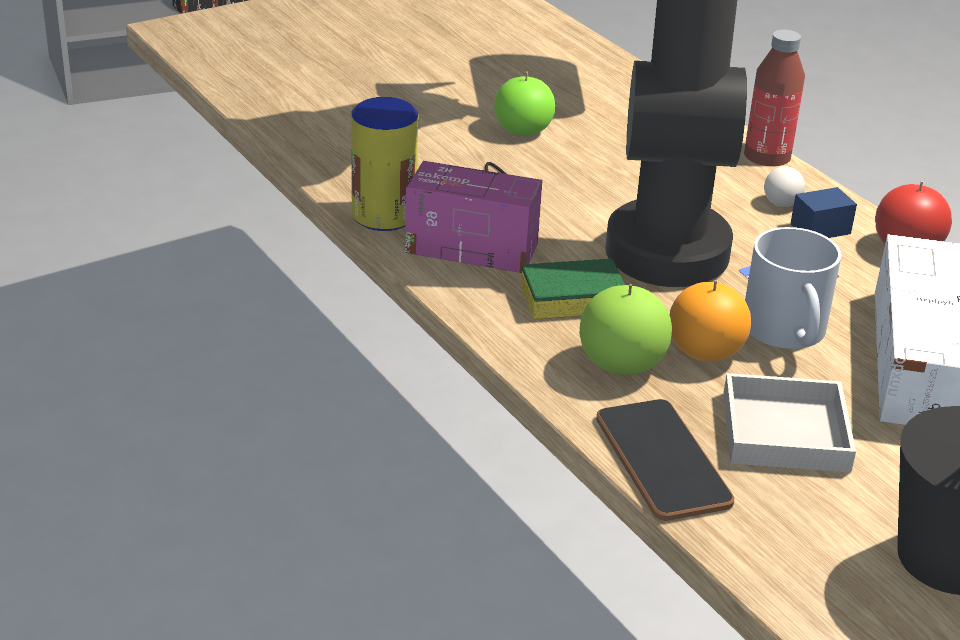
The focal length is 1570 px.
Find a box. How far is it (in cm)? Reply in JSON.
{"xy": [472, 216], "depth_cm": 151.4}
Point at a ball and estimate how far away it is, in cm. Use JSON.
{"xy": [783, 186], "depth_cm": 163.8}
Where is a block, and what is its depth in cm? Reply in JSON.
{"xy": [824, 212], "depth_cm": 159.4}
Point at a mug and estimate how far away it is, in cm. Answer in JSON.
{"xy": [791, 294], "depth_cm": 141.5}
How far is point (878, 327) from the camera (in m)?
1.462
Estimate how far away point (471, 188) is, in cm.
151.9
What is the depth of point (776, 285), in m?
1.416
